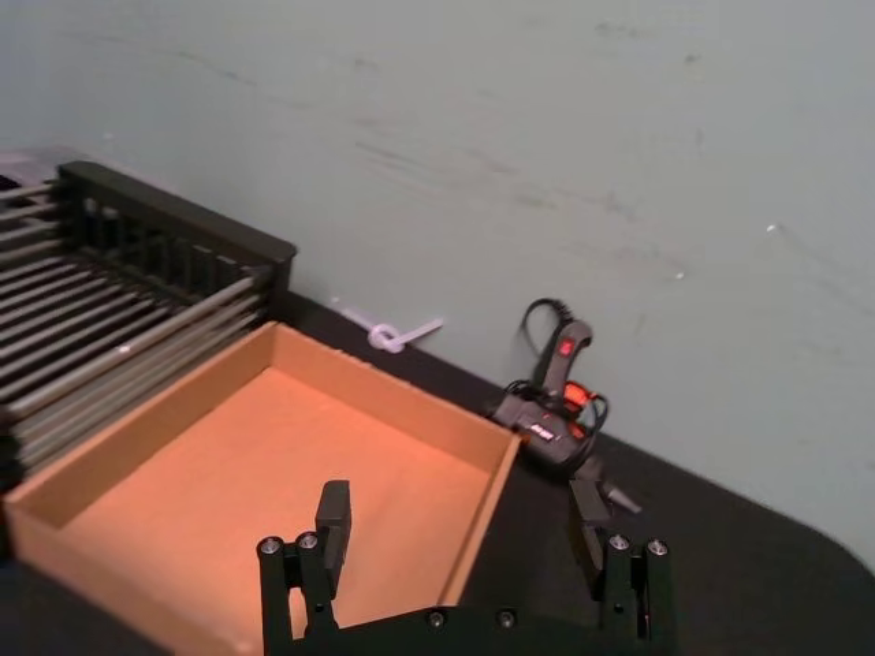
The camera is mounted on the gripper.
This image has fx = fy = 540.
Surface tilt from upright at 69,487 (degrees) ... 1
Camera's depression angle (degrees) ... 31
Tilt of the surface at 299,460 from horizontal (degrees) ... 1
